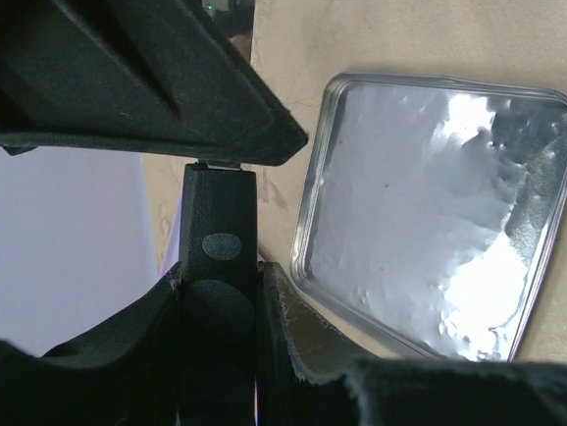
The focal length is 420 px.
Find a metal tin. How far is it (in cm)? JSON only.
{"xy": [445, 153], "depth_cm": 26.9}
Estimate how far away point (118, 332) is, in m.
0.077
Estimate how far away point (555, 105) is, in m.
0.218
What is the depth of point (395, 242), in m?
0.302
